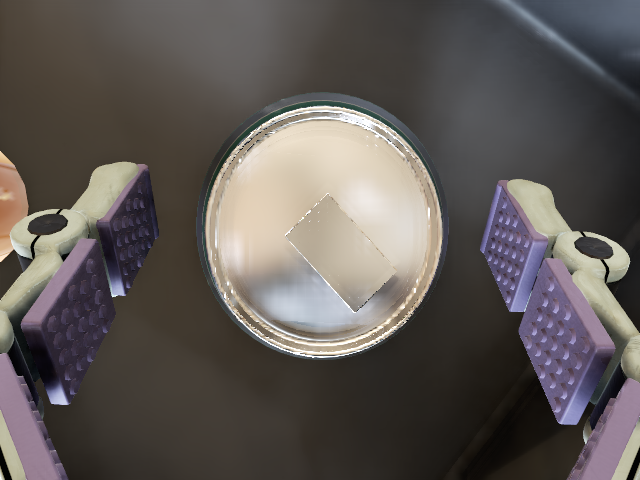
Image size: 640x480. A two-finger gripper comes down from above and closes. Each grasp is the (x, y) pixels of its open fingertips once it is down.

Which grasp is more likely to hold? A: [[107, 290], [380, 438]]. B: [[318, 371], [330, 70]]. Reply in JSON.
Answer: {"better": "B", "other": "slips"}

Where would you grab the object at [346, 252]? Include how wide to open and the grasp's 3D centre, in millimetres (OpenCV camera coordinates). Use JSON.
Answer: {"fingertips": [[171, 255], [472, 187]], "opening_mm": 84, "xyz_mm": [0, -5, 144]}

